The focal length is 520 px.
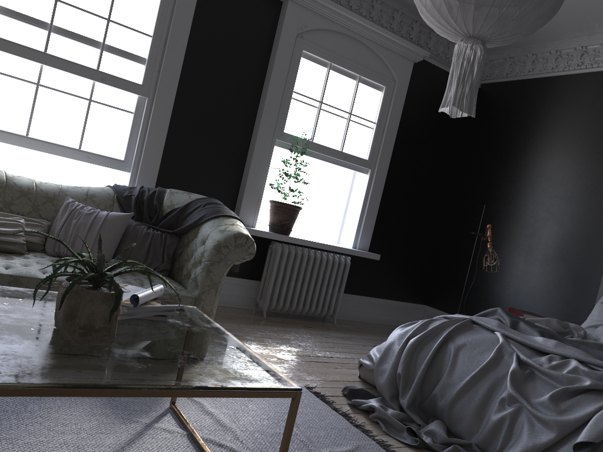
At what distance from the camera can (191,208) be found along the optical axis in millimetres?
4301

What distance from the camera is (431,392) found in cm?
344

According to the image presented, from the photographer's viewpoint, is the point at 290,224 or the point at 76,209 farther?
the point at 290,224

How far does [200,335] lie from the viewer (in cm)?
225

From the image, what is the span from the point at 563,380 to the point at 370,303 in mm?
3927

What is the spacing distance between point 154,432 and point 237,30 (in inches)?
164

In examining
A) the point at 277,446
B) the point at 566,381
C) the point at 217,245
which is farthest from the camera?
the point at 217,245

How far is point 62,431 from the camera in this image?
229cm

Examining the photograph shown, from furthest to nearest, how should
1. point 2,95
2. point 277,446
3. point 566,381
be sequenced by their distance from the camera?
1. point 2,95
2. point 566,381
3. point 277,446

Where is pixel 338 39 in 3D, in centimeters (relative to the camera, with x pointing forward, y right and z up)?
(586, 42, 221)

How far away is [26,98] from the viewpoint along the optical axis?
443 centimetres

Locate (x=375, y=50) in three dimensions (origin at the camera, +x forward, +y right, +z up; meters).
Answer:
(6.10, 0.86, 2.17)

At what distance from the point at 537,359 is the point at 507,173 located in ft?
12.9

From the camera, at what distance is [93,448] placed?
221 centimetres

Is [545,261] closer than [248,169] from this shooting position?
No

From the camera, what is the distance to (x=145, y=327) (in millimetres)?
2173

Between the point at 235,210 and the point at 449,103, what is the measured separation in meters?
3.34

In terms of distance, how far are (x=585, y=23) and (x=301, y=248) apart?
13.0 feet

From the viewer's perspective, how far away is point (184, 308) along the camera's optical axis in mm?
2673

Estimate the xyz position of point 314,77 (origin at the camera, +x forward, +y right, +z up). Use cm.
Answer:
(579, 15, 176)

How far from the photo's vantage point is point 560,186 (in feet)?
19.8

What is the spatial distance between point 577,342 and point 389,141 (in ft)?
11.0

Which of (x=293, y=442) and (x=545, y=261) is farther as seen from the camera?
(x=545, y=261)
